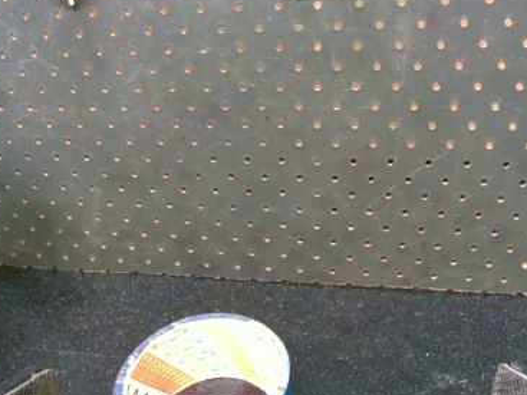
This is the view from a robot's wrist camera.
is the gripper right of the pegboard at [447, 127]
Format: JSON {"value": false}
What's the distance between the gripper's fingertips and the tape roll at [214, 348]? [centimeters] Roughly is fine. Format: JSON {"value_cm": 19}
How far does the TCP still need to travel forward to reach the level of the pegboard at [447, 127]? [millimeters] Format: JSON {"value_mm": 238}
